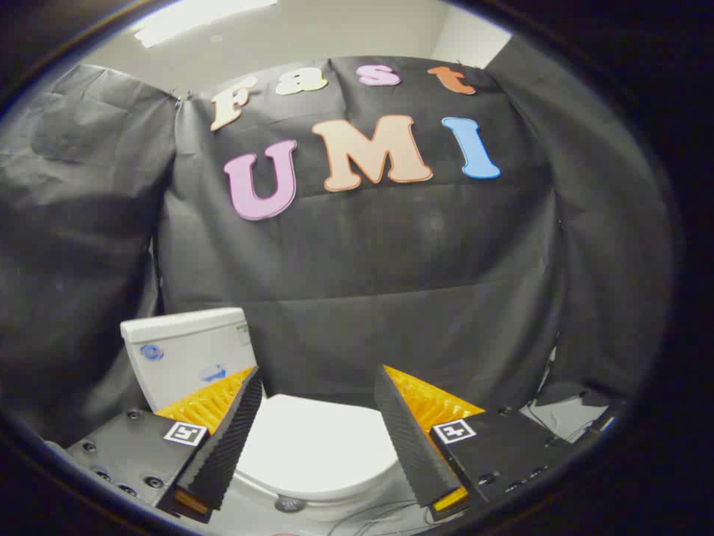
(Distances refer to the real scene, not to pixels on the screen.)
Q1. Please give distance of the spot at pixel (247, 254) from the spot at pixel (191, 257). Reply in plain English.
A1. ~249 mm

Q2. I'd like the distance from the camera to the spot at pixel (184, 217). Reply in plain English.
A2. Roughly 763 mm.

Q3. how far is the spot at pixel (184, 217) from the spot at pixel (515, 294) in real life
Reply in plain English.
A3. About 1241 mm.

